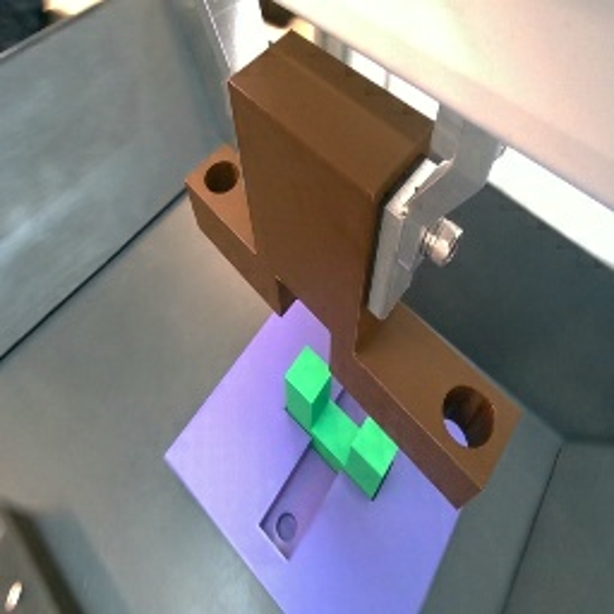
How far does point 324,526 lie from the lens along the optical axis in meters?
0.319

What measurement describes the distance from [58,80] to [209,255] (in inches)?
9.59

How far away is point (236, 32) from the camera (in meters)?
0.131

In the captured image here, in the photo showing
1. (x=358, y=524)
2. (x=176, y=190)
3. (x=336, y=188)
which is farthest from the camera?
(x=176, y=190)

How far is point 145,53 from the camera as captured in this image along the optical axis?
0.513 metres

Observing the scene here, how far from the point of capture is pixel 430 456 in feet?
0.502

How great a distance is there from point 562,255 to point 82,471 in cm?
49.2

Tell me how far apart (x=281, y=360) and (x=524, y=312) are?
24.9 centimetres

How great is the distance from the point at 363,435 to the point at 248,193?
0.196 m

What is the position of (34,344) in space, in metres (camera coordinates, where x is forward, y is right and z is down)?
(0.448, -0.321, 0.034)

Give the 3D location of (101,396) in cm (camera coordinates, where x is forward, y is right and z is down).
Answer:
(42.1, -22.5, 7.7)

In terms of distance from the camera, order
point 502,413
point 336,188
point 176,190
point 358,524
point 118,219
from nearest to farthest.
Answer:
1. point 336,188
2. point 502,413
3. point 358,524
4. point 118,219
5. point 176,190

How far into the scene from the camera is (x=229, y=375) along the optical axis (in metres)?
0.377

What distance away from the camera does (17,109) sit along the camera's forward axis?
0.441m

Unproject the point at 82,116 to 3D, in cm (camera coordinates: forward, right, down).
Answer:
(47.5, -27.9, -18.3)

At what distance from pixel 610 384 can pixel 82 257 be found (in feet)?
1.942

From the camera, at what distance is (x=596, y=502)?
33.8cm

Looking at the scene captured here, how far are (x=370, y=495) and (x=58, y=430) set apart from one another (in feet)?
1.101

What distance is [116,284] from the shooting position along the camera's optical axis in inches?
19.09

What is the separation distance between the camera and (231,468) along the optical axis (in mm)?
339

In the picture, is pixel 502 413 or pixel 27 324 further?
pixel 27 324

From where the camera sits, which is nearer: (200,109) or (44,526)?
(44,526)

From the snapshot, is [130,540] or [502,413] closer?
[502,413]
